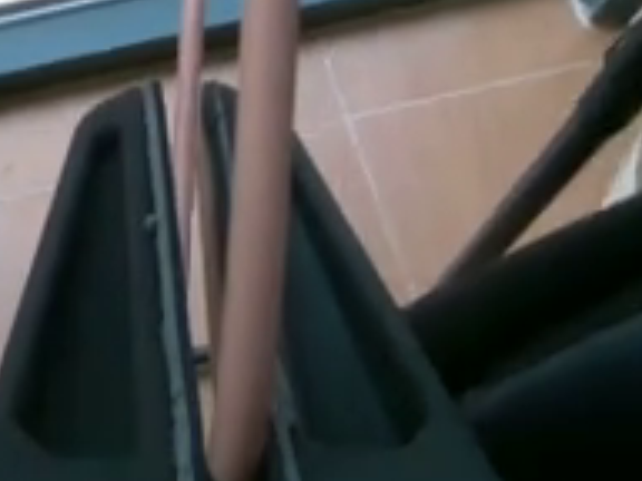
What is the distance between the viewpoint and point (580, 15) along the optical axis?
1494 mm

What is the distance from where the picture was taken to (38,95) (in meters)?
1.36

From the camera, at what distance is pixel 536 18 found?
148.4 centimetres

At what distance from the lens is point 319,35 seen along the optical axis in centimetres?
143.2

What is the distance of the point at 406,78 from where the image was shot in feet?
4.68

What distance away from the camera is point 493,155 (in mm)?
1399

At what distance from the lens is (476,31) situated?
4.812ft

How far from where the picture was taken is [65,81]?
4.485 ft
